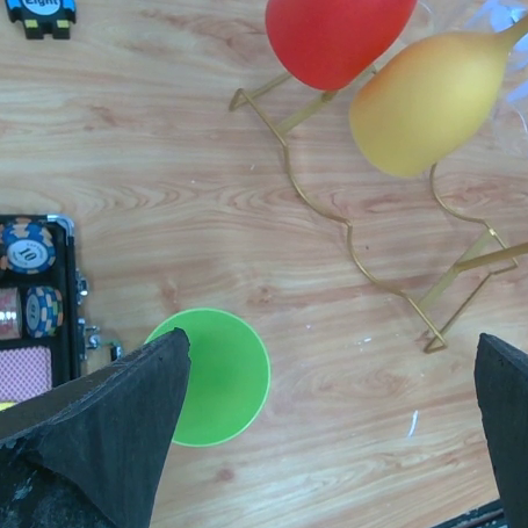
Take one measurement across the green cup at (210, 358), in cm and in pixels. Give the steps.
Real size ≈ 8.2 cm
Opposite edges: (198, 309), (231, 437)
Size in the image = √((231 − 198)² + (437 − 309)²) = 132 px
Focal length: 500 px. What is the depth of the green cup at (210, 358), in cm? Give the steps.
Depth = focal length × real size ÷ size in the image = 500 × 8.2 ÷ 132 = 31.1 cm
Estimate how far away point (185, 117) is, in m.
0.498
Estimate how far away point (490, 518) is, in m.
0.575
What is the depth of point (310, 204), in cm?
54.1
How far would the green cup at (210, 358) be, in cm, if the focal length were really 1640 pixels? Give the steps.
Depth = focal length × real size ÷ size in the image = 1640 × 8.2 ÷ 132 = 101.9 cm
